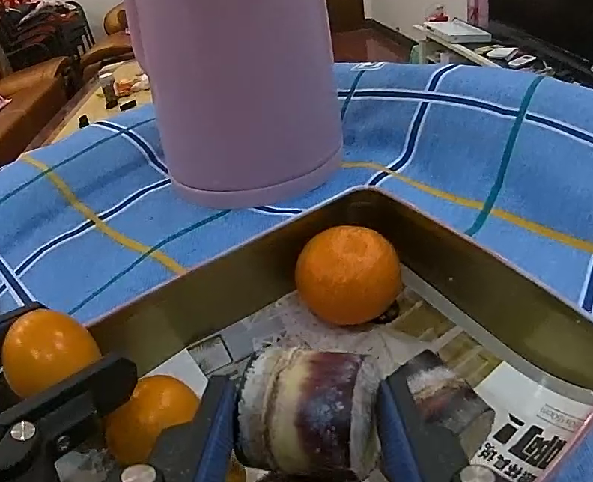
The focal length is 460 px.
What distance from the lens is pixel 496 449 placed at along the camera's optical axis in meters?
0.148

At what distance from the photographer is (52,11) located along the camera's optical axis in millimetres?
3032

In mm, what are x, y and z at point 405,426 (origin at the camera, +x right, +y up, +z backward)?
(23, -39, -89)

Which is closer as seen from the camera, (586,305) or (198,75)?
(586,305)

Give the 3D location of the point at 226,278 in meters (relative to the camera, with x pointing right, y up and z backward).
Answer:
(-0.031, -0.016, -0.200)

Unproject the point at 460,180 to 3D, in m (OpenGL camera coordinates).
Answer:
(0.111, 0.042, -0.297)

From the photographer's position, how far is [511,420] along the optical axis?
15.7 cm

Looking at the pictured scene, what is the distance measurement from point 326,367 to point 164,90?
0.241 metres

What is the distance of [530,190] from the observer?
10.43 inches

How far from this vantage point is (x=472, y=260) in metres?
0.183

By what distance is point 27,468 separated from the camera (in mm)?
88

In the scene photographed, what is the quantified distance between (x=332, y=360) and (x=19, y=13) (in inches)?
163.58

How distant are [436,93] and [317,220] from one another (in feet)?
0.602

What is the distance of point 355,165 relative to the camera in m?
0.336

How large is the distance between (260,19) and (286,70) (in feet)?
0.122

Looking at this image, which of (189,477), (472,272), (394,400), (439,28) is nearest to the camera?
(189,477)

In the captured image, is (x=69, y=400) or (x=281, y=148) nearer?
(x=69, y=400)

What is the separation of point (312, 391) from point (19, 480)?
7.7 centimetres

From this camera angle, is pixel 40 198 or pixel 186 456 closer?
pixel 186 456

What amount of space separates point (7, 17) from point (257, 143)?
13.248ft

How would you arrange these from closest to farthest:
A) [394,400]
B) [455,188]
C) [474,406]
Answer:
[394,400]
[474,406]
[455,188]

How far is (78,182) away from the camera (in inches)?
13.35

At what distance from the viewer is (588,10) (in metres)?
1.235
